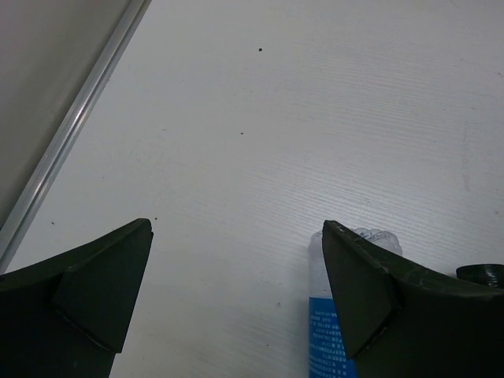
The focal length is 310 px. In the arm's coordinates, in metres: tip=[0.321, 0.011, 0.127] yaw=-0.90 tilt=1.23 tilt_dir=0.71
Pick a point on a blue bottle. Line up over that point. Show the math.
Blue bottle: at (329, 346)
Where the gripper would land: (257, 259)
Offset right in the picture ~ 0.048 m
Offset up in the picture ~ -0.060 m
Picture right, in the arm's axes = (cos(yaw), sin(yaw)) = (cos(-0.90), sin(-0.90)) = (0.622, -0.783)
Picture up, in the arm's axes = (-sin(yaw), cos(yaw)) = (0.783, 0.622)
Move = offset right * picture right + offset up * picture up = 0.048 * (0.622, -0.783) + (-0.060) * (0.783, 0.622) = (-0.017, -0.075) m
Goal = tip + move = (0.321, 0.011) + (-0.017, -0.075) = (0.304, -0.064) m
Length of the move = sqrt((-0.017)**2 + (-0.075)**2) = 0.077 m
Lined up before moving (within 0.02 m)? 0.077 >= 0.02, so no
